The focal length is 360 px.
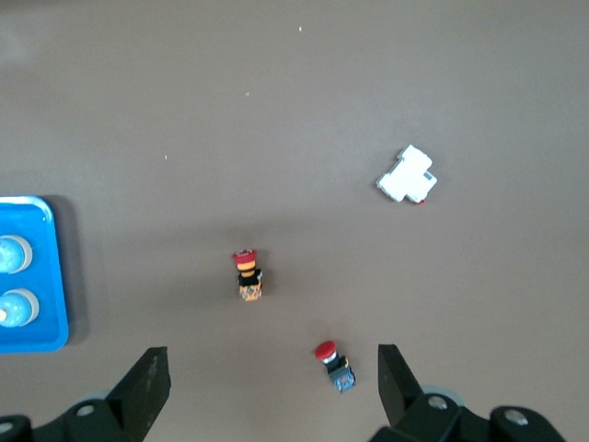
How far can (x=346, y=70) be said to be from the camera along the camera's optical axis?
21.62 inches

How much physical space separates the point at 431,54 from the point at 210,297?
525 mm

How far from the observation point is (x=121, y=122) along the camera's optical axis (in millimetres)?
575

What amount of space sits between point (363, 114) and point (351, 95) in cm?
3.6

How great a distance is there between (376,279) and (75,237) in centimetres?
51.3

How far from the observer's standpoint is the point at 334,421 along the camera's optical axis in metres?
0.62

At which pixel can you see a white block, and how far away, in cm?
(408, 175), 53.0 cm

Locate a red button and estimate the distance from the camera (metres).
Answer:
[334, 365], 0.583 metres

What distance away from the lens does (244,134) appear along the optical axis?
22.39 inches

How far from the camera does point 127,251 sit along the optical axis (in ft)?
1.97

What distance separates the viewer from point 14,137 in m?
0.58

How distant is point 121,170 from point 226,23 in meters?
0.29

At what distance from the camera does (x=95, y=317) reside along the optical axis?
0.62 m

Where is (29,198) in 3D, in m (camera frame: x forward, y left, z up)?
(0.564, 0.426, 0.038)

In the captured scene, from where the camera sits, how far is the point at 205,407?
2.063ft

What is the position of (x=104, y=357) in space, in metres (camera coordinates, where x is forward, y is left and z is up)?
(0.627, 0.341, -0.240)

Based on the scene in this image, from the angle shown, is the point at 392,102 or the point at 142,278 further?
the point at 142,278
